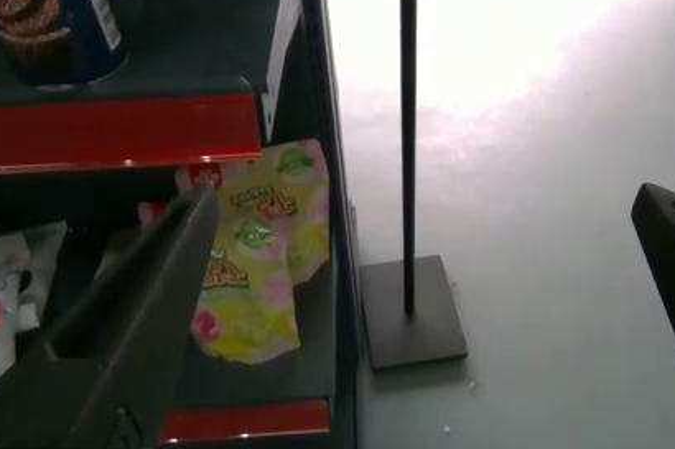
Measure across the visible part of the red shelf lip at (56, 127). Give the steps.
Physical size: about 4.1 cm
Edges: (55, 104), (59, 170)
Size in pixels = sqrt((59 - 55)^2 + (170 - 104)^2) = 66 px
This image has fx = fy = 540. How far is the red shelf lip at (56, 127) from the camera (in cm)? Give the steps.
Distance = focal length * physical size / size in pixels = 540 * 4.1 / 66 = 33.5 cm
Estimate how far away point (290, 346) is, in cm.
65.8
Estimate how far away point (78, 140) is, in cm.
32.6
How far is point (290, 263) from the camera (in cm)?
69.9
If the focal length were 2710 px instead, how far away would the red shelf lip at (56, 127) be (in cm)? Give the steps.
Distance = focal length * physical size / size in pixels = 2710 * 4.1 / 66 = 168.3 cm
